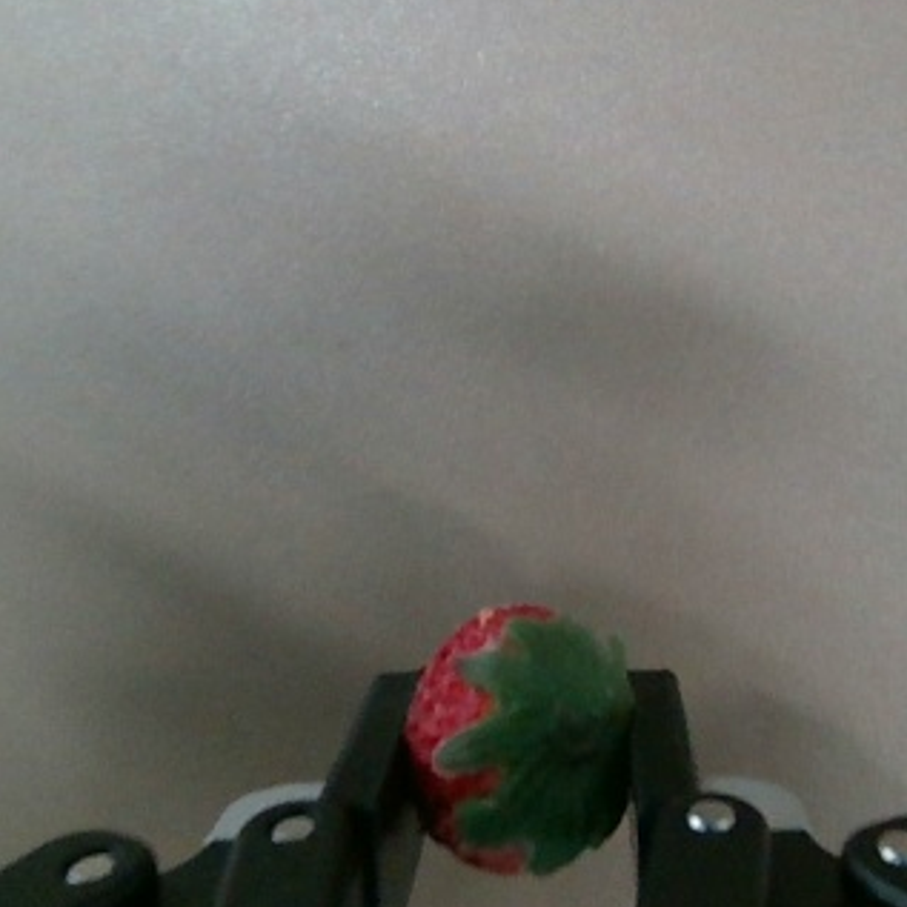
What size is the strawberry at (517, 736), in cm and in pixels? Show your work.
Real span ≈ 3.3 cm
Endpoints: (509, 874), (526, 605)
Span in pixels = √((526 - 509)² + (874 - 605)²) = 270 px
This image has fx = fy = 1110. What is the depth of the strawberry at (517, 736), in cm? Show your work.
Distance = focal length · real span / span in pixels = 1110 · 3.3 / 270 = 13.6 cm
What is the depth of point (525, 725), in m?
0.136
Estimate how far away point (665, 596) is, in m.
0.186
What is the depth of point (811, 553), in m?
0.181
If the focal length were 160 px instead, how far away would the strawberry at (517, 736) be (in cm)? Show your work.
Distance = focal length · real span / span in pixels = 160 · 3.3 / 270 = 2.0 cm
